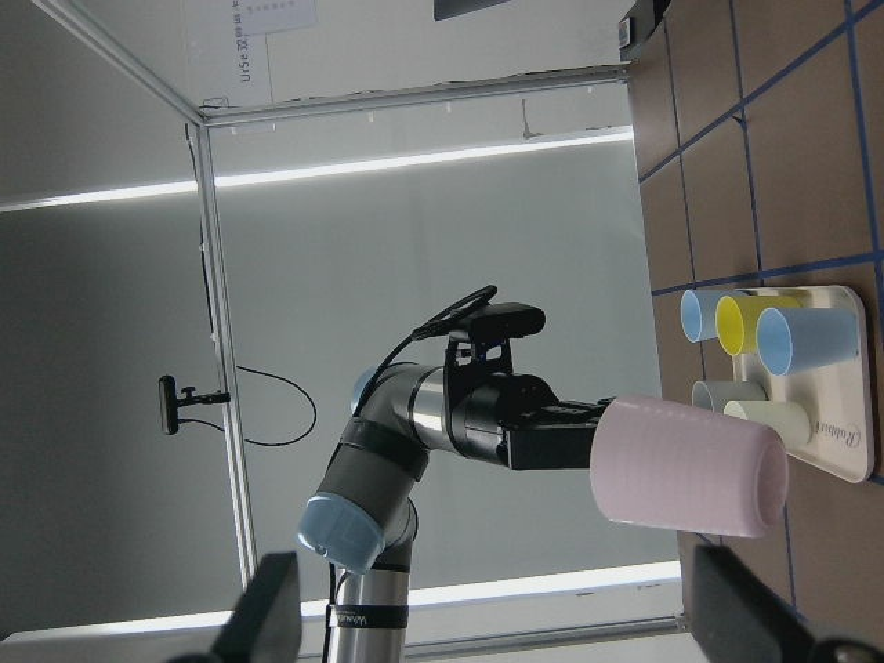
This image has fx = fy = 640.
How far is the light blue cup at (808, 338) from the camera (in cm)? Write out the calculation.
Physical size ≈ 6.6 cm
Edge pixels: (808, 308), (808, 369)
Size in the image = 369 - 308 = 61 px
Depth = focal length · physical size / size in the image = 640 · 6.6 / 61 = 69.2 cm
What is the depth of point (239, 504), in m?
1.355
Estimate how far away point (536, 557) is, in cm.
226.2
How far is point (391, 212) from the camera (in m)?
2.353
